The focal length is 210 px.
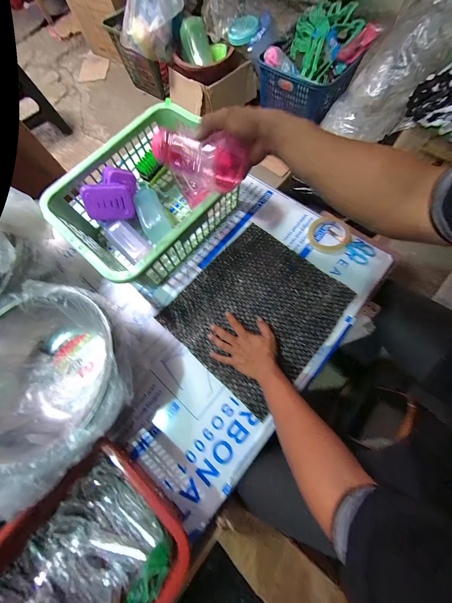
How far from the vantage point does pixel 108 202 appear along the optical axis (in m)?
0.49

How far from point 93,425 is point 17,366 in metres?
0.23

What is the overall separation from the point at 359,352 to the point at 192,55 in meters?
1.62

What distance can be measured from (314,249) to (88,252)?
51.3 centimetres

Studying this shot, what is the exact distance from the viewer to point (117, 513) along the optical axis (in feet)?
1.19

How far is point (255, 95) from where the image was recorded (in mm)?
1233

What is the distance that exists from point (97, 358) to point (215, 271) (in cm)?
32.7

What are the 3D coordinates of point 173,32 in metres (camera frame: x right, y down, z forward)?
(-0.248, -1.275, 0.989)

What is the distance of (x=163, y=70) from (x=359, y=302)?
160.5cm

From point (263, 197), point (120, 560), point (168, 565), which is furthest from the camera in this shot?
point (263, 197)

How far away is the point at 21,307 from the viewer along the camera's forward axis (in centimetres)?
38.3

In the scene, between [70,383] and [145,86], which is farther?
[145,86]

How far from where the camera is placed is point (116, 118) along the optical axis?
4.299ft

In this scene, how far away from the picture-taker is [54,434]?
35.1cm

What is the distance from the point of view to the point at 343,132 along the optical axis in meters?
1.01

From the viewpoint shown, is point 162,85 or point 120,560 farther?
point 162,85

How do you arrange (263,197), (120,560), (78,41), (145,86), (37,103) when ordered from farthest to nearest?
(78,41) > (145,86) > (37,103) > (263,197) > (120,560)

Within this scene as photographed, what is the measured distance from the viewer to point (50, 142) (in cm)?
126.5

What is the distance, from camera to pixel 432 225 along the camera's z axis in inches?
9.76

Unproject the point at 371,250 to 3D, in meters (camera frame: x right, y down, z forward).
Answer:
(0.357, -0.125, 0.514)

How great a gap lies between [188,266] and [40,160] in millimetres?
934

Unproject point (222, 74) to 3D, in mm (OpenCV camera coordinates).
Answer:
(-19, -1172, 1078)

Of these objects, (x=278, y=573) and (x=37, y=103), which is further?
(x=37, y=103)
